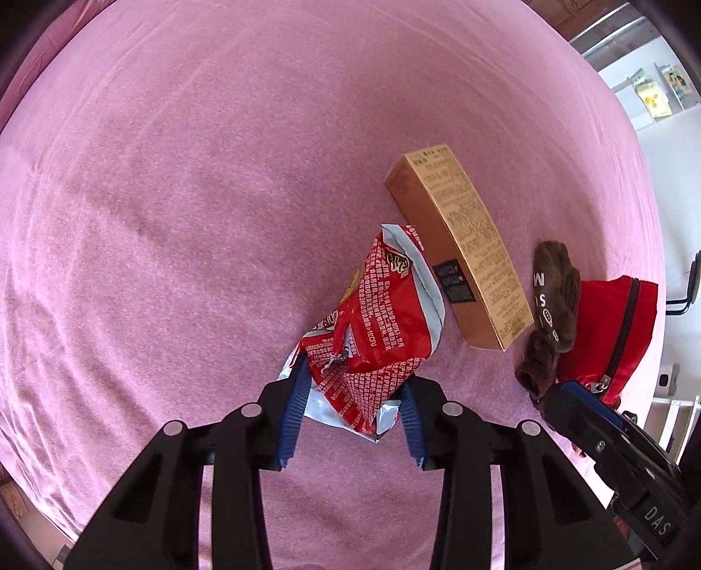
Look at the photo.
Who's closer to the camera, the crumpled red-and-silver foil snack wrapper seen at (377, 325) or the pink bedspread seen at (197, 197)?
crumpled red-and-silver foil snack wrapper
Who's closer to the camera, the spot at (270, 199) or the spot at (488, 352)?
spot at (270, 199)
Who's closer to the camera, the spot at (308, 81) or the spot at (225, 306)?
spot at (225, 306)
